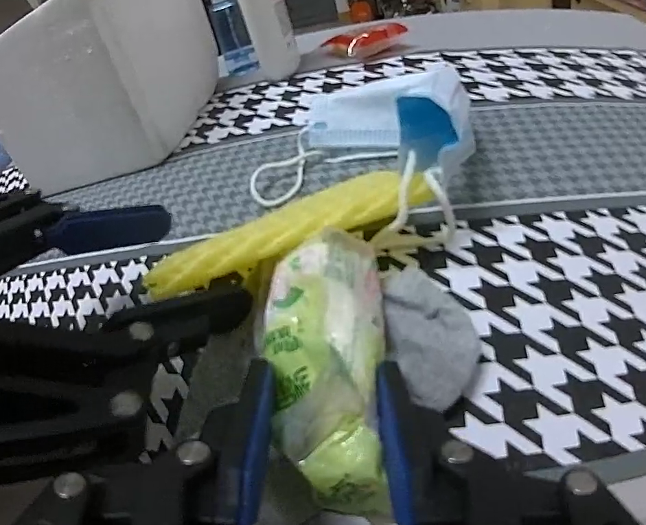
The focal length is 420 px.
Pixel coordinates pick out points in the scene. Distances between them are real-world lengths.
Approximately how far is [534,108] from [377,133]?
0.385ft

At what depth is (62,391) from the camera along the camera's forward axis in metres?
0.09

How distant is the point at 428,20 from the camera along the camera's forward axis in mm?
439

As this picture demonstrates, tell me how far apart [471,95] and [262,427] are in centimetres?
27.2

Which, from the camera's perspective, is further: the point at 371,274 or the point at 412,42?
the point at 412,42

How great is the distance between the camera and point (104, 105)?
0.27 m

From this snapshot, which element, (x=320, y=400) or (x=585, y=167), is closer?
(x=320, y=400)

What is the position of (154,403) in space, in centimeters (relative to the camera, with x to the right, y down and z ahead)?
(-6.8, 5.7, 15.4)

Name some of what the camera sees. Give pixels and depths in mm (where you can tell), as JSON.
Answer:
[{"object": "grey sock", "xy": [432, 341], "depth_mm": 128}, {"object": "sponge", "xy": [294, 218]}, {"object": "green tissue pack", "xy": [323, 321], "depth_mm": 116}]

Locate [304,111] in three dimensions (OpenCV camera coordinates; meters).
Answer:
(-0.014, -0.116, 0.311)

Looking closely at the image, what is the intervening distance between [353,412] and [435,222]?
4.47 inches

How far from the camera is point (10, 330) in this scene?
0.307ft

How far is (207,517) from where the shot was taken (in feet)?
0.20

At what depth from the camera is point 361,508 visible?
0.10 metres

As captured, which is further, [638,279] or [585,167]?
[585,167]

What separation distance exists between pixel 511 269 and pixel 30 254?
19.5 cm

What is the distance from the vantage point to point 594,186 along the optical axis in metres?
0.18

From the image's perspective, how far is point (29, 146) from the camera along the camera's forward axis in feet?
0.97
